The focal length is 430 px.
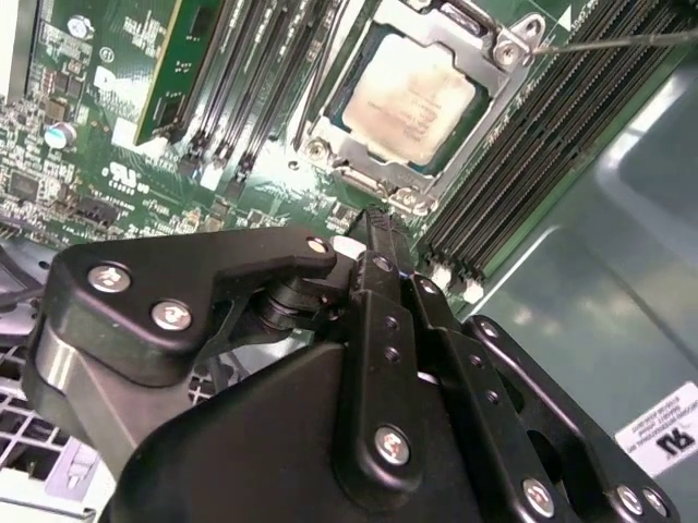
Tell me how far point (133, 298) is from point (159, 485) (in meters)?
0.030

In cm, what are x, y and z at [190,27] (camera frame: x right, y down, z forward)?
(-5.1, -7.6, 13.9)

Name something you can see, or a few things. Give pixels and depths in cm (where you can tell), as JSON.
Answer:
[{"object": "thin metal rod", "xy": [622, 41]}, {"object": "cpu cover", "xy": [336, 150], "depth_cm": 18.3}]

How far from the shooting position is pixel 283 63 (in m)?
0.167

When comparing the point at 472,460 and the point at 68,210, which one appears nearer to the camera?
the point at 472,460

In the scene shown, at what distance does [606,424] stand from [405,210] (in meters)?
0.116

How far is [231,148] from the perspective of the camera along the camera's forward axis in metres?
0.183

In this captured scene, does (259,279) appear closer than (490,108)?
Yes

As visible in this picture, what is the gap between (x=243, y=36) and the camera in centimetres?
16.0

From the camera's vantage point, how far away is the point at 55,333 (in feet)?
0.219

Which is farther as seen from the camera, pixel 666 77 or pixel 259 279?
pixel 666 77

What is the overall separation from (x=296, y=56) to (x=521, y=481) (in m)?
0.157

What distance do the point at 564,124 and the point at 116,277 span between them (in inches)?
7.22

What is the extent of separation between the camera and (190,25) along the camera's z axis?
0.455ft

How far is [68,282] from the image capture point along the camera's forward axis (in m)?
0.064

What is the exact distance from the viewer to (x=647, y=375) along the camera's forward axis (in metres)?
0.140

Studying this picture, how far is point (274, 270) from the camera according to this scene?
98 millimetres

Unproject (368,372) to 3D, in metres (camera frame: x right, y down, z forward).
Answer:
(0.004, 0.019, 0.075)
